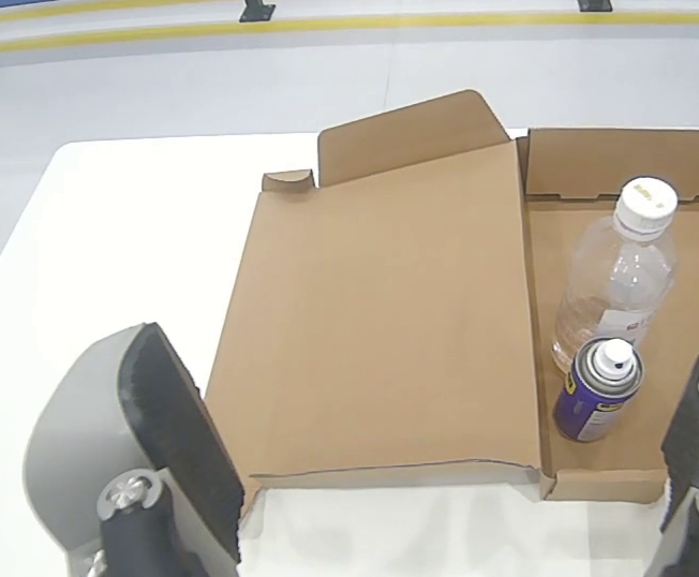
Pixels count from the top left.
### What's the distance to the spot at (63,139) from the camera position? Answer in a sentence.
The spot at (63,139) appears at a camera distance of 2.11m.

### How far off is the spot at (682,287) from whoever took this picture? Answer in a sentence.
The spot at (682,287) sits 0.42m from the camera.

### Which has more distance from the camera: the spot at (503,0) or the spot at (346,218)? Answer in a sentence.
Comparing the spot at (503,0) and the spot at (346,218), the more distant object is the spot at (503,0).

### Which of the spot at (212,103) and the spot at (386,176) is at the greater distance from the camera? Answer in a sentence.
Checking the spot at (212,103) against the spot at (386,176), the farther from the camera turns out to be the spot at (212,103).

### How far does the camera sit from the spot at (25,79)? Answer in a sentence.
The spot at (25,79) sits 2.42m from the camera.

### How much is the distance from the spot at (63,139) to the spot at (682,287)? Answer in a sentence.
The Euclidean distance from the spot at (63,139) to the spot at (682,287) measures 2.23m.

